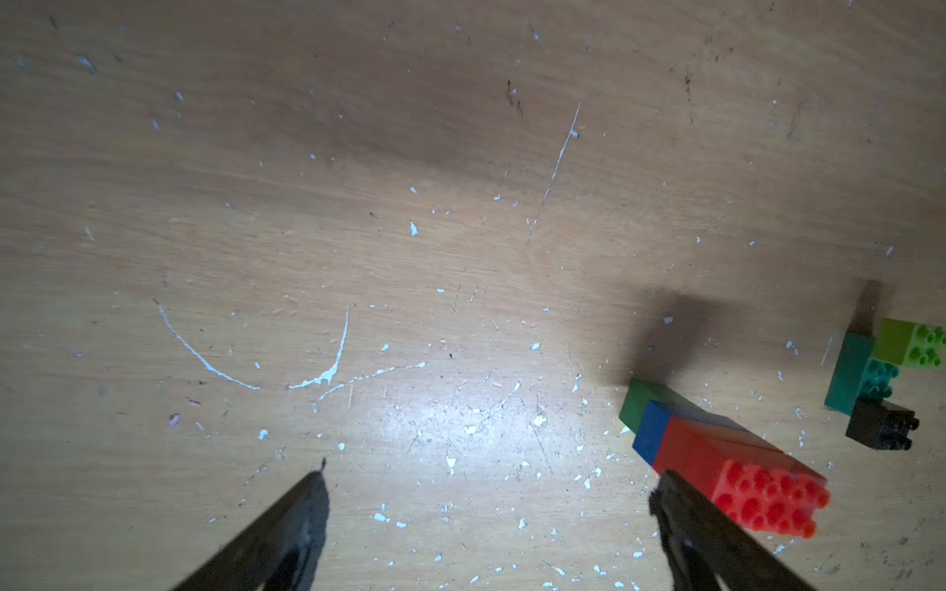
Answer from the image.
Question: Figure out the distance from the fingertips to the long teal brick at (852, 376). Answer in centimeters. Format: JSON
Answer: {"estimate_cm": 35.1}

